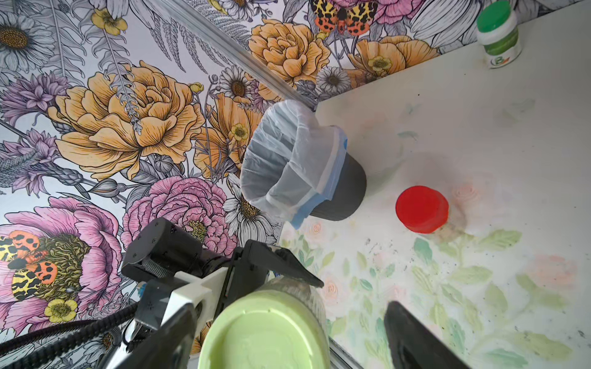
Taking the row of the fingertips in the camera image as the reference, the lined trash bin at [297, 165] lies above it.
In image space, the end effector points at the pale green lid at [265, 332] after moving down.
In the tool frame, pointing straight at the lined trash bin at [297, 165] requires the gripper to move down.
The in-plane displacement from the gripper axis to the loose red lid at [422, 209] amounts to 20.3 cm to the right and 7.7 cm down.
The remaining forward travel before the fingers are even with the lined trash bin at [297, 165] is 29.3 cm.
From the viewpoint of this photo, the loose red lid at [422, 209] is 32.2 cm away.
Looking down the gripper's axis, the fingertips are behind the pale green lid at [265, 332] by 2.0 cm.
